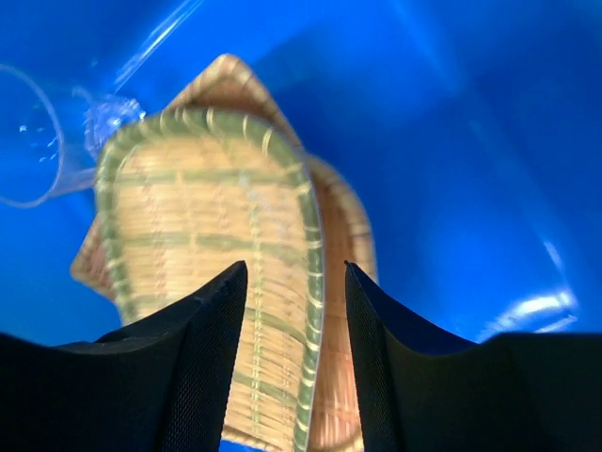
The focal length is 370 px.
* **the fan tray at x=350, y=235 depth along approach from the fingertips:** 4.2 cm
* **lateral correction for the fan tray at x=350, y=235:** 2.8 cm right
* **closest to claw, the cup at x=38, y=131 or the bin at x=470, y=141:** The bin
